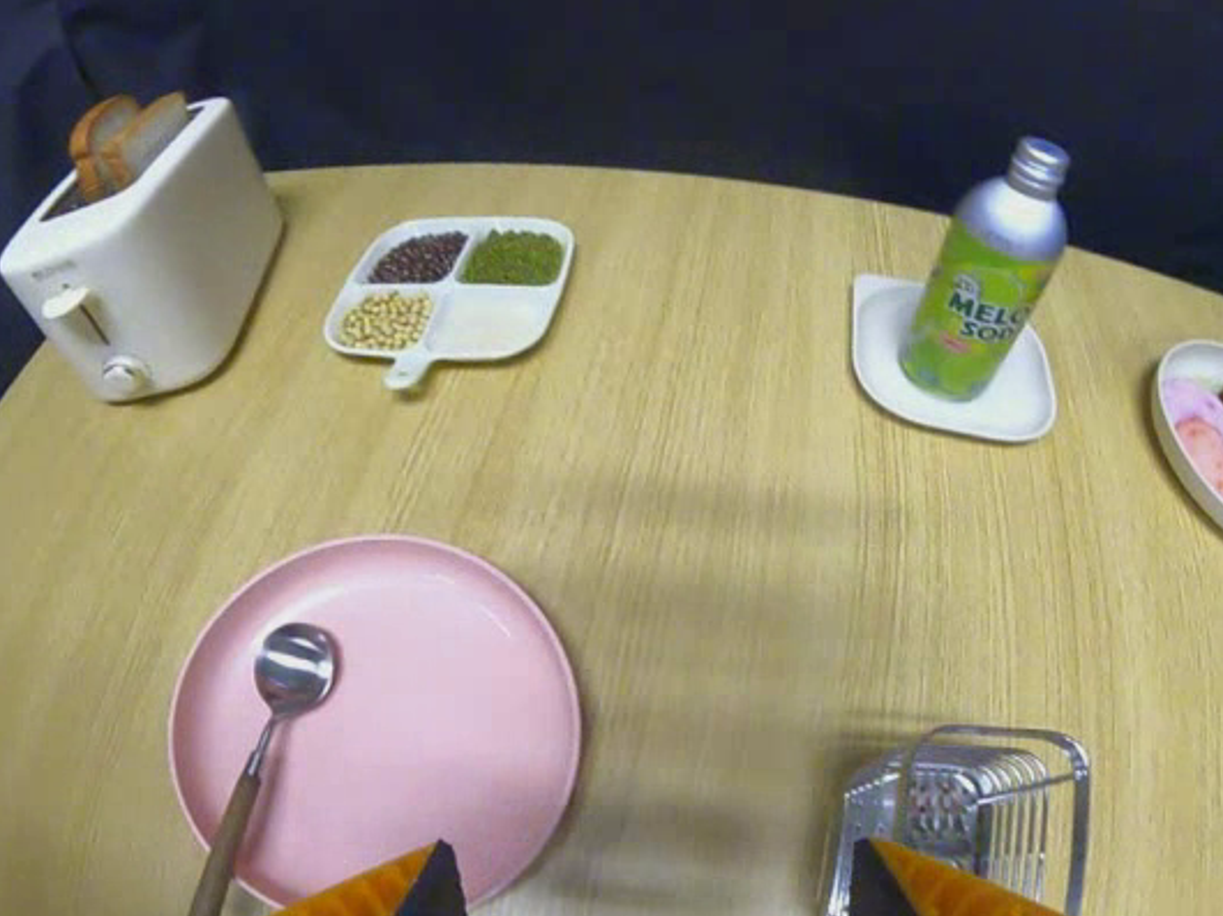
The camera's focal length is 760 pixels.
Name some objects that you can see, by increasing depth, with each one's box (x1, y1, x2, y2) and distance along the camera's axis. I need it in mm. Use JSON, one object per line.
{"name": "green bottle", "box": [900, 136, 1068, 401], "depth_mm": 320}
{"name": "pink plate", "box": [168, 535, 582, 904], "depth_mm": 337}
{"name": "white divided tray", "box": [323, 217, 575, 390], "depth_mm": 456}

